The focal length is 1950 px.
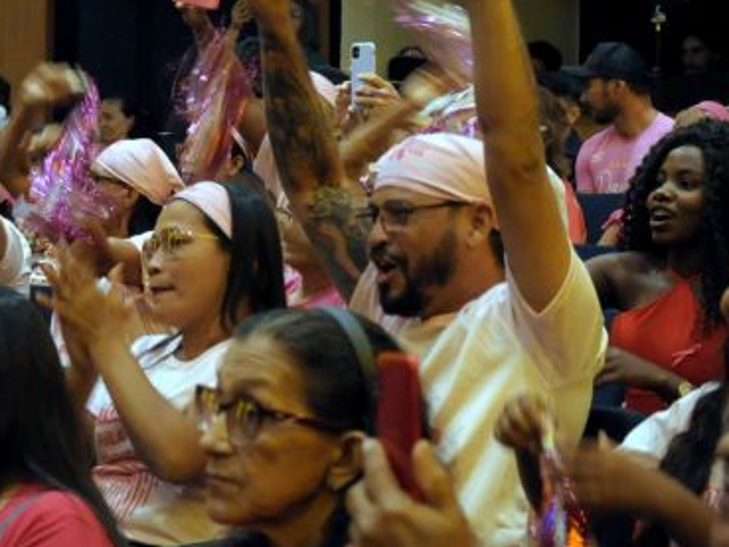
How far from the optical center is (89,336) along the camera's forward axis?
3055 mm

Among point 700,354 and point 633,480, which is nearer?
point 633,480

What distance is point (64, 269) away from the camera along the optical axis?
306cm

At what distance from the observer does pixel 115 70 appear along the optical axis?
13887mm

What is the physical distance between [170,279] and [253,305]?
17cm

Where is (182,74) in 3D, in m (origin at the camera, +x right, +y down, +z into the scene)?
(-0.51, -0.55, 5.38)

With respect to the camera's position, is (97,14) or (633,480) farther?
(97,14)

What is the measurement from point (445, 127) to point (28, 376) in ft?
5.74

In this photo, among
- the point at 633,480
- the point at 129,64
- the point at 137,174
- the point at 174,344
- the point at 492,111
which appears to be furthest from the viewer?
the point at 129,64

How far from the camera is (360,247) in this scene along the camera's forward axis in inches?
147

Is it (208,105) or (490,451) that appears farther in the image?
(208,105)

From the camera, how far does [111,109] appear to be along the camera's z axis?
758 centimetres

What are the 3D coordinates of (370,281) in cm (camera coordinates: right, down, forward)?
(1, 1, 349)

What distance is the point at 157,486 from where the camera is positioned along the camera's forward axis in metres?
3.45

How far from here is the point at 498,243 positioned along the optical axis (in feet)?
10.8

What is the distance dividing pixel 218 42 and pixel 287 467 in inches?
113

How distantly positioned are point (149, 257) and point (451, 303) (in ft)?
2.21

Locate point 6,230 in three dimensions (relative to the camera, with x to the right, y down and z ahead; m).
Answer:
(-0.90, -0.11, 4.87)

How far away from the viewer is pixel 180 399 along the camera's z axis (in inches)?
138

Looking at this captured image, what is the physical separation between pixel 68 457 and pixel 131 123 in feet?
17.6

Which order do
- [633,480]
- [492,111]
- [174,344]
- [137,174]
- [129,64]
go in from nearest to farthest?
[633,480]
[492,111]
[174,344]
[137,174]
[129,64]

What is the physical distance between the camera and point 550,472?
7.42 ft

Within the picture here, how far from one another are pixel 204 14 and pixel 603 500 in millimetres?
3290
